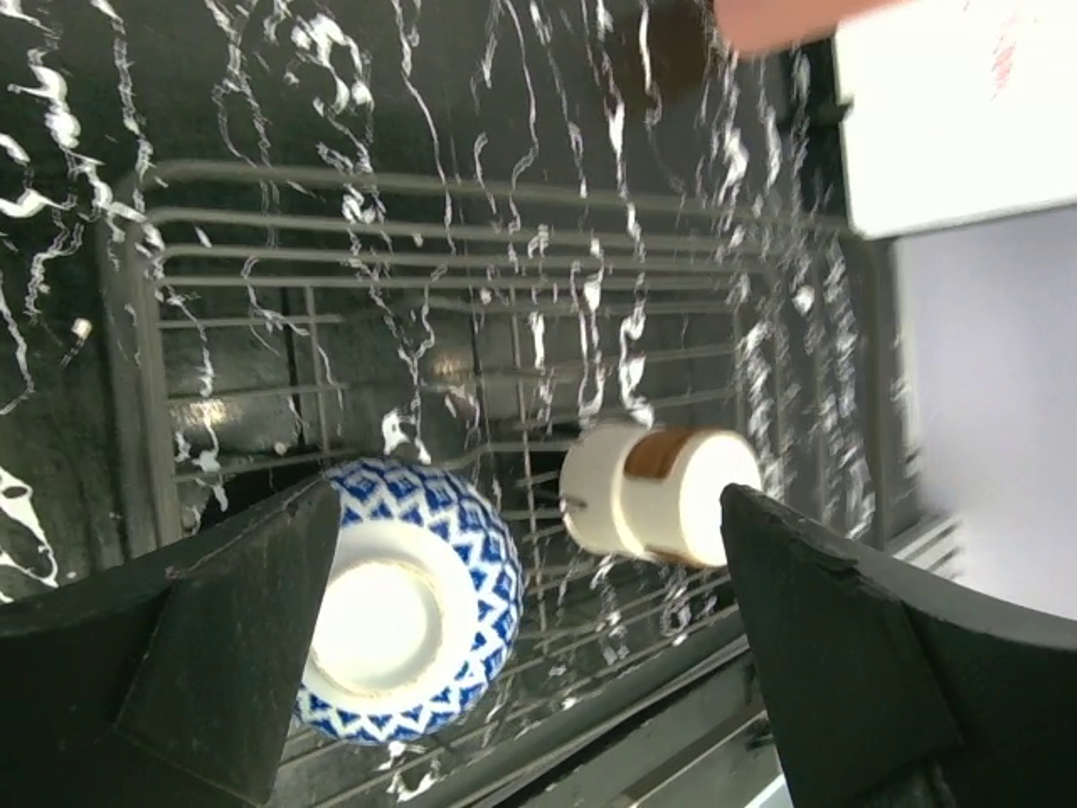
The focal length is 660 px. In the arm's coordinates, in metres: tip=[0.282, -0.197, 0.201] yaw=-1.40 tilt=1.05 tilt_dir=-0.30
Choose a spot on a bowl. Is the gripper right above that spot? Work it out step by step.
Bowl: at (404, 608)
Spot straight below the gripper: (276, 454)
Error right in the picture ~ 0.015 m
Error up in the picture ~ -0.049 m
Picture right, in the arm's axes = (cos(yaw), sin(yaw)) = (cos(-1.40), sin(-1.40)) = (0.170, -0.985)
Picture up, in the arm's axes = (-sin(yaw), cos(yaw)) = (0.985, 0.170)
Move = error right * picture right + error up * picture up = 0.015 * (0.170, -0.985) + (-0.049) * (0.985, 0.170) = (-0.046, -0.023) m
New position = tip + move = (0.282, -0.197) + (-0.046, -0.023) = (0.236, -0.220) m
Distance to move = sqrt((-0.046)**2 + (-0.023)**2) = 0.051 m
Lined up (within 0.02 m)? 0.051 >= 0.02, so no
